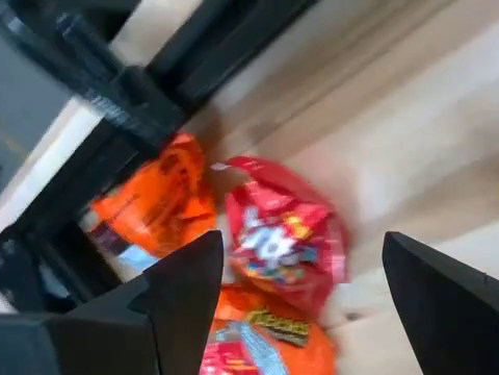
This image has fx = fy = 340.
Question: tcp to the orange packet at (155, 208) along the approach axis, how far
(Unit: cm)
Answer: Approx. 1.7 centimeters.

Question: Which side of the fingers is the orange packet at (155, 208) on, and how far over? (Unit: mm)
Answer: Something like 54 millimeters left.

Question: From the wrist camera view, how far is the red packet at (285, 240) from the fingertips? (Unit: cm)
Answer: About 0.8 centimeters from the red packet at (285, 240).

